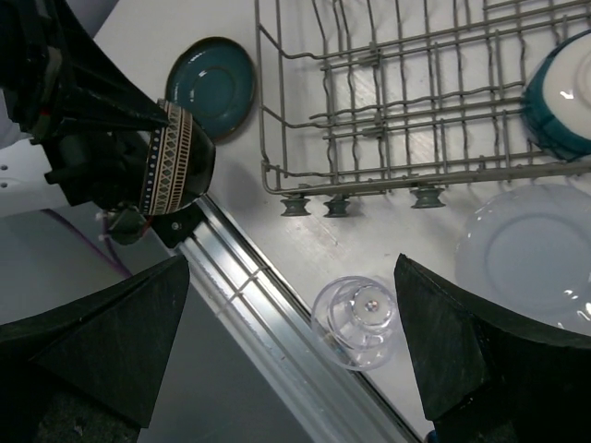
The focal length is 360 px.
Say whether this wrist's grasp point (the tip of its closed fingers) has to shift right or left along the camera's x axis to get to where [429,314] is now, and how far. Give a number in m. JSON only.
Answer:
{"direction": "right", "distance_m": 0.043}

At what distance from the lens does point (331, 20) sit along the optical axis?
0.433 m

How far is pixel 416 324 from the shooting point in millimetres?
120

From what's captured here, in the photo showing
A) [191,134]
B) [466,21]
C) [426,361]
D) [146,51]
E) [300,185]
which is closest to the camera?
[426,361]

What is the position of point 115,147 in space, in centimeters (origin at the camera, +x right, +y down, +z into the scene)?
(-20.0, -7.7, 38.5)

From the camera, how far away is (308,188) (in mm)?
339

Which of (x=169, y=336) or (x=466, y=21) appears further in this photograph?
(x=466, y=21)

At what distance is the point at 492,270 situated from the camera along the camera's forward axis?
357mm

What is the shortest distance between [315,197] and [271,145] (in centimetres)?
8.9

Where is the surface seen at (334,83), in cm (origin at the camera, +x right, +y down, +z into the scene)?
(3.7, -16.1, 42.9)

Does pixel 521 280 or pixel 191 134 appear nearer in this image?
pixel 191 134

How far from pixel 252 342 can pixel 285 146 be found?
248 mm

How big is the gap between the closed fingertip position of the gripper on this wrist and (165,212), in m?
0.219

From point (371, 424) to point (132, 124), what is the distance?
1.274ft

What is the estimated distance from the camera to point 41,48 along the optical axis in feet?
0.721

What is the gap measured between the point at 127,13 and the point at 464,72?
0.494 meters

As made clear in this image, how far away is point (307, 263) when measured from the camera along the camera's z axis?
0.434 metres

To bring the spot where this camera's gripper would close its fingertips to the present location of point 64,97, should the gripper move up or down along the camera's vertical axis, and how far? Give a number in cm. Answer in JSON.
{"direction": "up", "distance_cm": 10.1}

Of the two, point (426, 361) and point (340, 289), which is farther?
point (340, 289)

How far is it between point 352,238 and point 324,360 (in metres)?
0.146

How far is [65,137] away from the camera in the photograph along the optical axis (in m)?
0.366

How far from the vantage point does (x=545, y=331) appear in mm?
74

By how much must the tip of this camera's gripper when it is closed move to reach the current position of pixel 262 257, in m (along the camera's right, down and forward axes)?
(-0.045, 0.029, 0.305)

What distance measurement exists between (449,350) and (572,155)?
1.048 feet

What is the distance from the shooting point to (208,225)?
48.2 cm

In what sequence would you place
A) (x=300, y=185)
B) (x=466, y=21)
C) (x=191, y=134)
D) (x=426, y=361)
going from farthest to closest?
(x=466, y=21)
(x=300, y=185)
(x=191, y=134)
(x=426, y=361)

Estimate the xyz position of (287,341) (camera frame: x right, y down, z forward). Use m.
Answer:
(-0.019, 0.148, 0.438)
